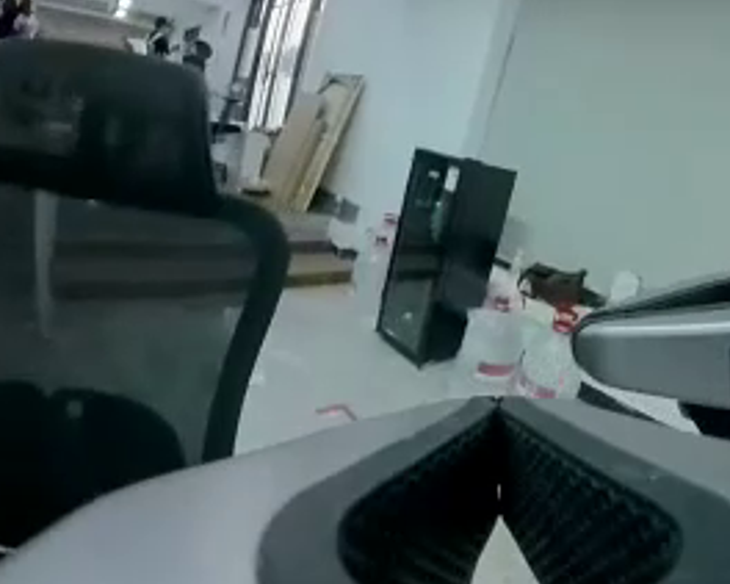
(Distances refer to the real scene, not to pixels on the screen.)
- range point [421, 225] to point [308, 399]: 95 centimeters
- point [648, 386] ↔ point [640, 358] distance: 1 centimeter
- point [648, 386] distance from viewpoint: 12 centimeters
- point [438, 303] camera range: 204 centimeters
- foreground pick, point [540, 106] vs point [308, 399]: point [308, 399]
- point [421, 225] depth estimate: 203 centimeters
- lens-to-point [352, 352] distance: 222 centimeters
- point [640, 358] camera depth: 12 centimeters
